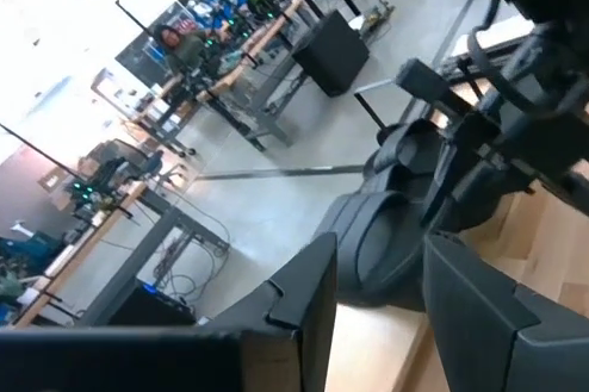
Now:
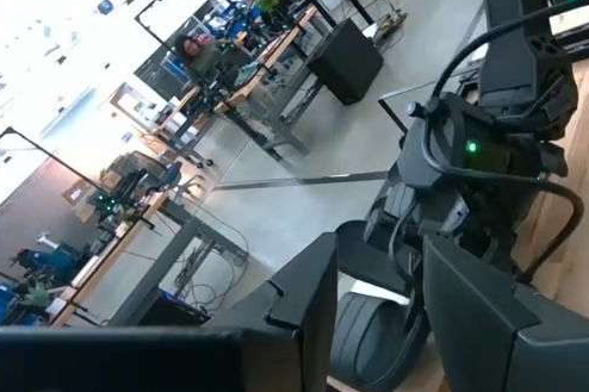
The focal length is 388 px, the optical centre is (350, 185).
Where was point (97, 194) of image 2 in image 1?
[73, 182]
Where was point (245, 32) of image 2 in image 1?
[229, 20]
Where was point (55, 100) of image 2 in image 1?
[30, 84]
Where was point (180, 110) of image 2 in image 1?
[162, 97]
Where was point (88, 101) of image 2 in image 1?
[64, 88]
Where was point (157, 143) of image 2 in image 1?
[139, 131]
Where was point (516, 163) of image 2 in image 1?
moved
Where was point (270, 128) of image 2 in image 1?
[253, 118]
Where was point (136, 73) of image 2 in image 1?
[117, 58]
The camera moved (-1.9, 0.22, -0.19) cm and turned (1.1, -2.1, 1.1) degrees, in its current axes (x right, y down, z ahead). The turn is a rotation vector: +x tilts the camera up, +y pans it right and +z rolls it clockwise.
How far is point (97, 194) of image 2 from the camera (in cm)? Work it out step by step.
In image 1: (73, 182)
Lens distortion: small
Without the rotation = (73, 182) rotated by (-1.1, 2.1, -1.1) degrees = (94, 194)
Disparity in x = 94 − 97 = -3 px, too small to triangulate
Estimated depth ≈ 309.9 cm
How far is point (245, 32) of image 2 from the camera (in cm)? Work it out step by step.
In image 1: (229, 20)
Lens distortion: small
Without the rotation = (229, 20) rotated by (-1.1, 2.1, -1.1) degrees = (242, 33)
Disparity in x = 242 − 245 = -3 px, too small to triangulate
Estimated depth ≈ 371.9 cm
